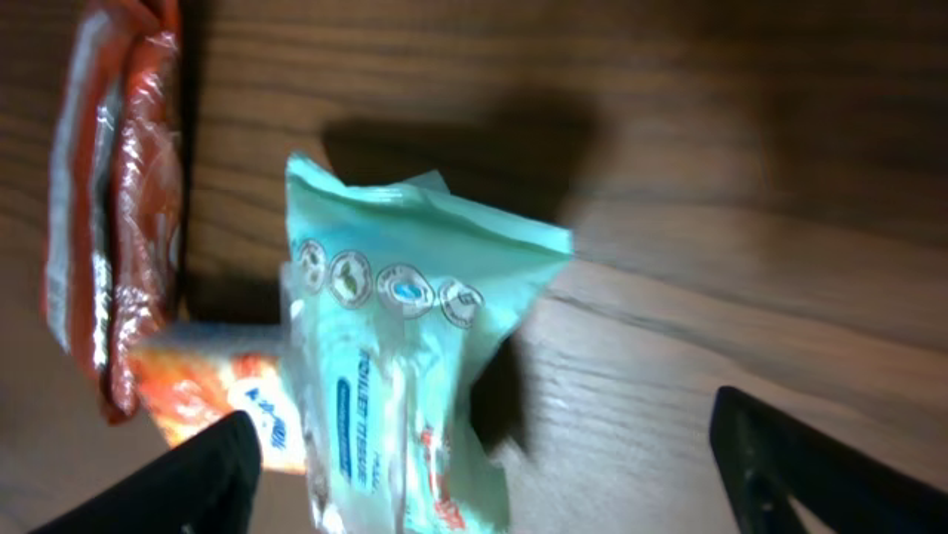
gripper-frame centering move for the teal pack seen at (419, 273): 1.2 cm to the left, 2.3 cm up.
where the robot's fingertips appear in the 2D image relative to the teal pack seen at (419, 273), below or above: Below.
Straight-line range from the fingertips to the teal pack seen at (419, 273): 3.9 cm.
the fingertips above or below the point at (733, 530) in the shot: Above.
